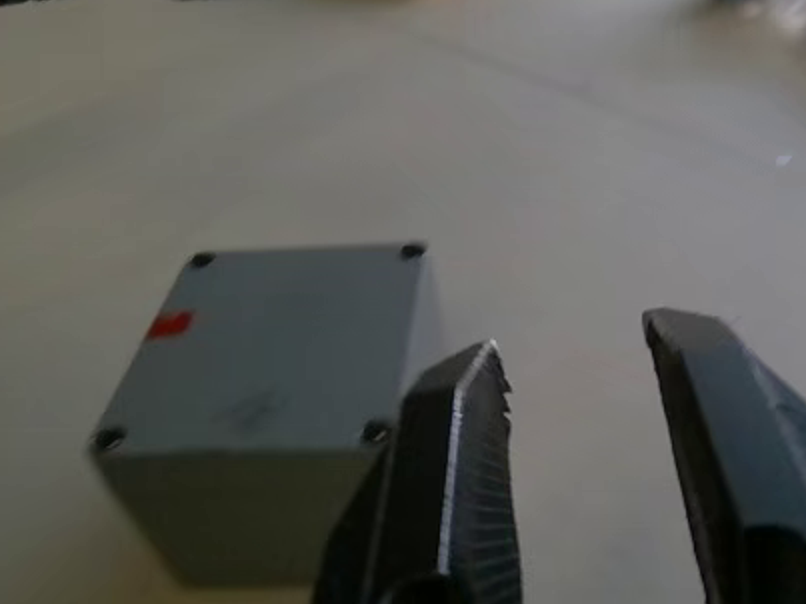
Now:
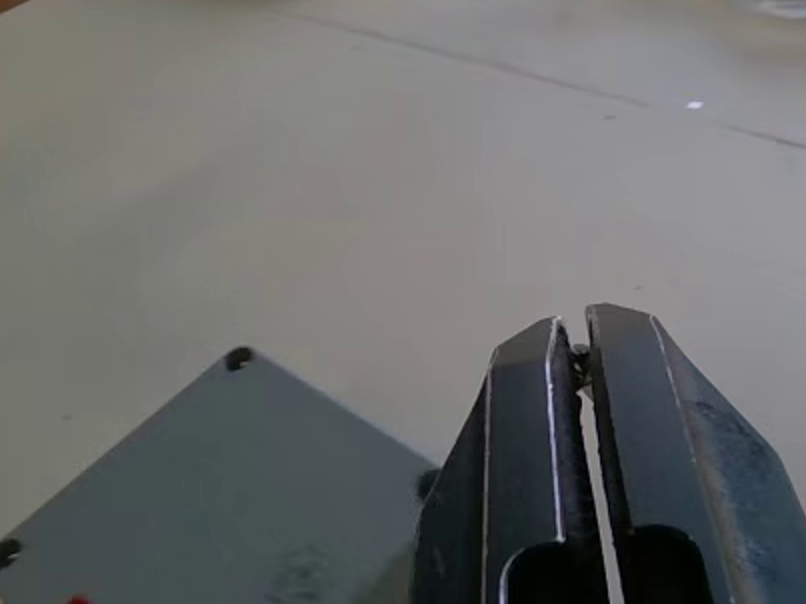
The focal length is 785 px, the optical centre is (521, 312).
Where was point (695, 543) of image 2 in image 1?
on the gripper
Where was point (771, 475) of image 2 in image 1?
on the gripper
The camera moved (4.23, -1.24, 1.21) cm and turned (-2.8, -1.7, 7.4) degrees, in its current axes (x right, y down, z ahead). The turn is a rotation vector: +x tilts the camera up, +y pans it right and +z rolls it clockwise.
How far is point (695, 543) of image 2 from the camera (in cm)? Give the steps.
Match in image 1: it moves with the camera, so can't triangulate
Estimated depth ≈ 6.1 cm
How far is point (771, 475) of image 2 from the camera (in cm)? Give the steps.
Match in image 1: it moves with the camera, so can't triangulate
Estimated depth ≈ 6.8 cm
